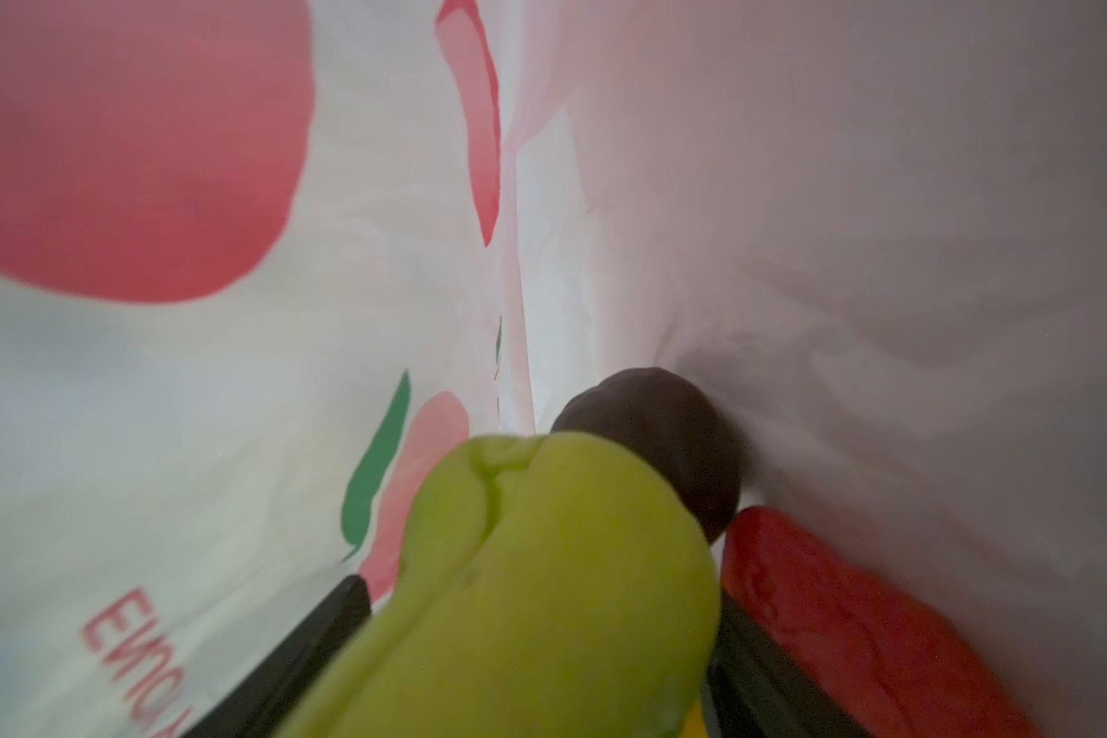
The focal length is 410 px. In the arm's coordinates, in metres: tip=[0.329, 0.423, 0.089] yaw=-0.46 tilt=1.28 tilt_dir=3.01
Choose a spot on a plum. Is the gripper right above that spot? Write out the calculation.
Plum: at (662, 440)
Where the gripper would land: (795, 496)
Error right in the picture ≈ -0.023 m
Error up in the picture ≈ 0.004 m
Picture right, in the arm's axes = (cos(yaw), sin(yaw)) = (cos(-0.46), sin(-0.46)) = (0.896, -0.444)
Picture up, in the arm's axes = (-sin(yaw), cos(yaw)) = (0.444, 0.896)
Move = error right × picture right + error up × picture up = -0.023 × (0.896, -0.444) + 0.004 × (0.444, 0.896) = (-0.019, 0.014) m
Goal = tip + move = (0.329, 0.423) + (-0.019, 0.014) = (0.310, 0.437) m
Length of the move = √((-0.019)² + 0.014²) = 0.024 m
Lined up (within 0.02 m)? 0.024 ≥ 0.02, so no
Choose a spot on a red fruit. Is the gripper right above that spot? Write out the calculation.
Red fruit: at (852, 626)
Where the gripper would land: (795, 496)
Error right in the picture ≈ 0.028 m
Error up in the picture ≈ 0.004 m
Picture right, in the arm's axes = (cos(yaw), sin(yaw)) = (cos(-0.46), sin(-0.46)) = (0.896, -0.444)
Picture up, in the arm's axes = (-sin(yaw), cos(yaw)) = (0.444, 0.896)
Move = error right × picture right + error up × picture up = 0.028 × (0.896, -0.444) + 0.004 × (0.444, 0.896) = (0.027, -0.009) m
Goal = tip + move = (0.329, 0.423) + (0.027, -0.009) = (0.356, 0.414) m
Length of the move = √(0.027² + (-0.009)²) = 0.028 m
Lined up (within 0.02 m)? 0.028 ≥ 0.02, so no
